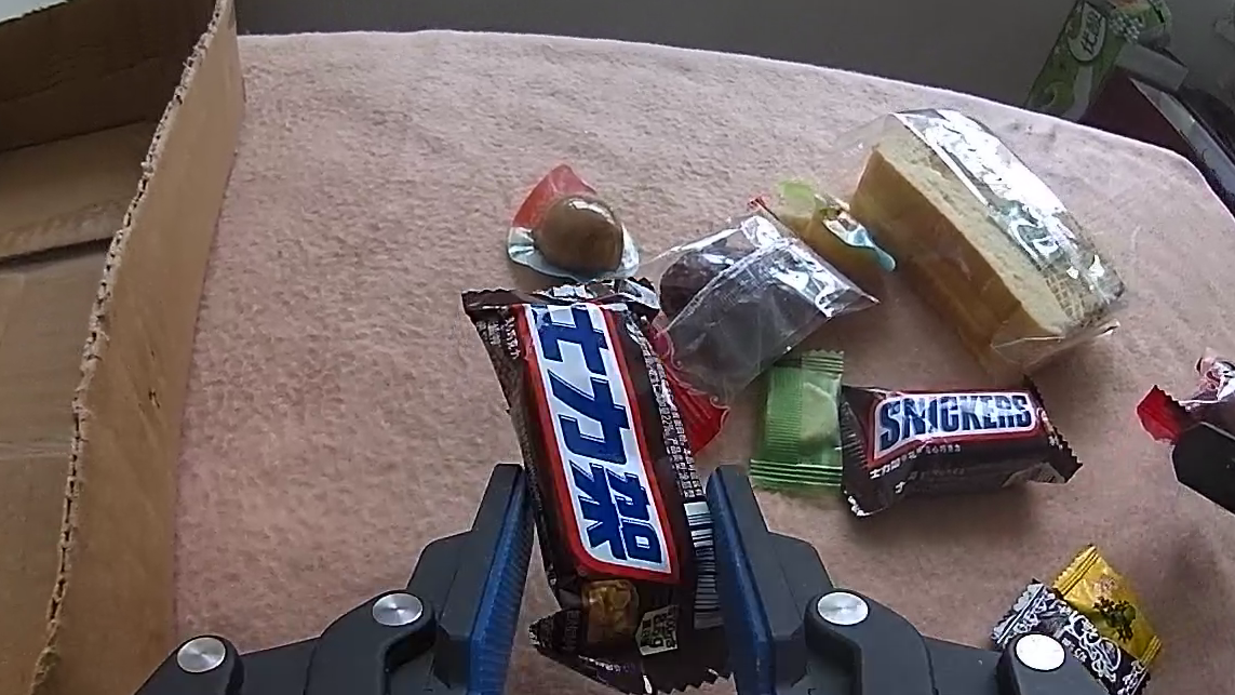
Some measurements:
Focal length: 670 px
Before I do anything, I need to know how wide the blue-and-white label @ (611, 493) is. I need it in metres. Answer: 0.015 m.
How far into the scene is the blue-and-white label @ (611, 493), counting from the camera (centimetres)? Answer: 10.4 cm.
